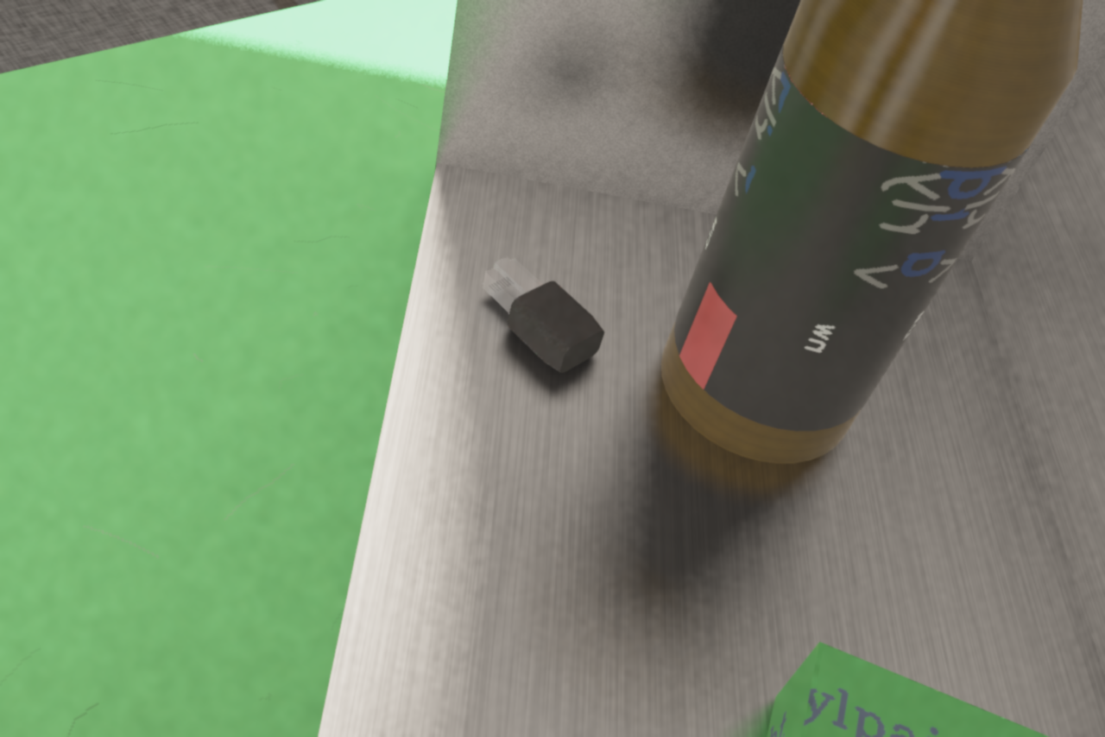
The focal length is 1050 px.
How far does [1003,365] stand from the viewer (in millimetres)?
344

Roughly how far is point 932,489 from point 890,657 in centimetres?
6.0

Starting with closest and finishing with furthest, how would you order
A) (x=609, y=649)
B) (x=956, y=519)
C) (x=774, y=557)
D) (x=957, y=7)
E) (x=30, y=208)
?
(x=957, y=7) → (x=609, y=649) → (x=774, y=557) → (x=956, y=519) → (x=30, y=208)

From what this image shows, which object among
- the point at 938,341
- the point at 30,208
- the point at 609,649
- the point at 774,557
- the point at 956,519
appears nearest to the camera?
the point at 609,649

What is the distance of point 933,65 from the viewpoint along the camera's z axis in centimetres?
20.6

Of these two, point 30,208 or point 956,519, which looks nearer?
point 956,519

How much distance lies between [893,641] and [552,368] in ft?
0.38

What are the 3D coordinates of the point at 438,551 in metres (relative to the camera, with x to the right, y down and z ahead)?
(-0.028, 0.045, 0.259)

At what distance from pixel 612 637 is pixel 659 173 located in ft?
0.55

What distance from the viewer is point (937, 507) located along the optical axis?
298 millimetres

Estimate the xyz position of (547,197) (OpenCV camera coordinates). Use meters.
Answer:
(-0.002, -0.058, 0.357)

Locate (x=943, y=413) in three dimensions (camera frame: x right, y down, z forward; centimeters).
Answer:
(12.0, 1.4, 32.4)

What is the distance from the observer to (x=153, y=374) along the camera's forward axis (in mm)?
290

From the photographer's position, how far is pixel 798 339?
262 millimetres

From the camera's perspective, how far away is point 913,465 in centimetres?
30.7

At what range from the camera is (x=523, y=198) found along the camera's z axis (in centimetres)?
35.4

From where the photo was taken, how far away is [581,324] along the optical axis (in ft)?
0.99

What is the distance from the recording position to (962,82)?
0.678 ft

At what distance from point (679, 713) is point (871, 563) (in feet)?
0.24

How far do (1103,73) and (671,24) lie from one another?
5.13 inches

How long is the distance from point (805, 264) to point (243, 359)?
0.517 ft

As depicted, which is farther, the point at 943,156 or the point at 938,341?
the point at 938,341
